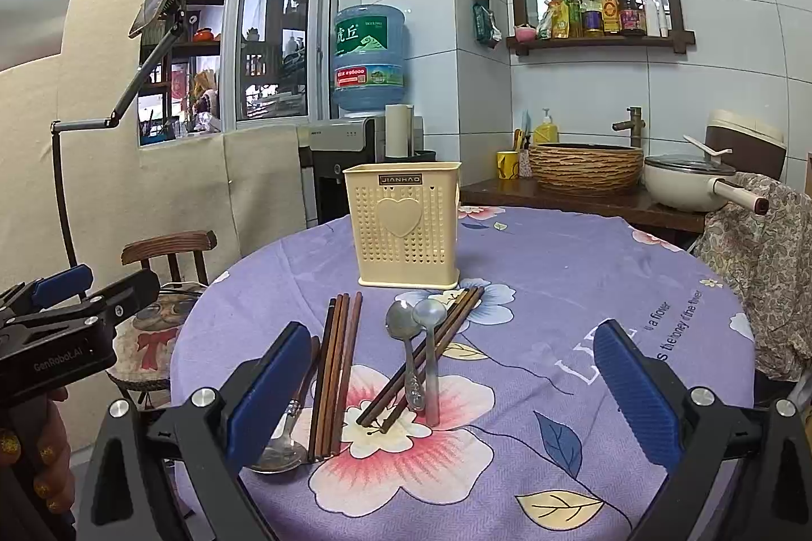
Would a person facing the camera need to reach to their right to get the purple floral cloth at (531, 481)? no
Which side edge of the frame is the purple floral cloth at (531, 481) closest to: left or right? right
